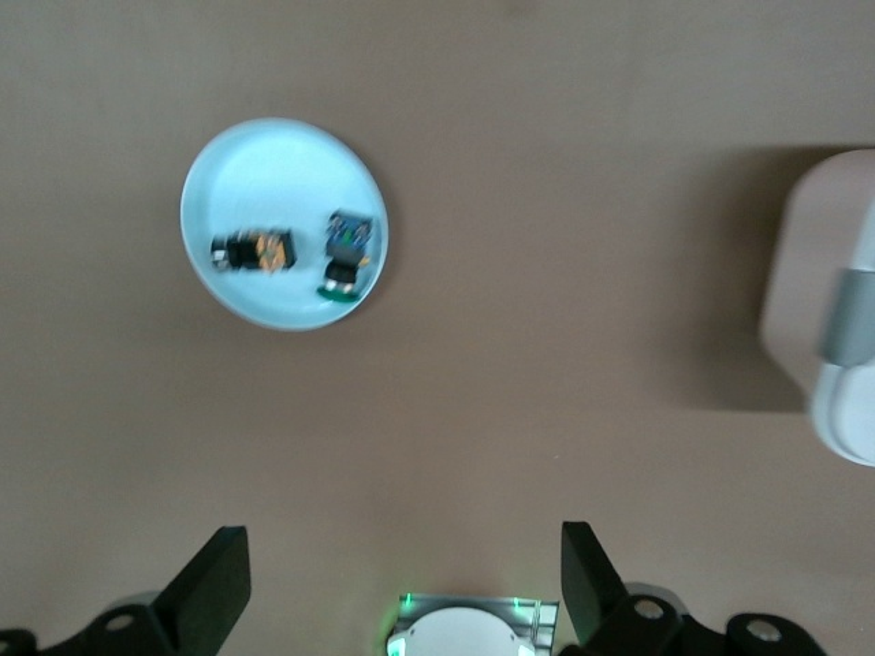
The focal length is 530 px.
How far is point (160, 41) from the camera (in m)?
0.431
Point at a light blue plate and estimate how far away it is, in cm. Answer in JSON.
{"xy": [271, 171], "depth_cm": 46.5}
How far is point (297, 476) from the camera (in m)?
0.588
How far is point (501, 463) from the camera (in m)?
0.571
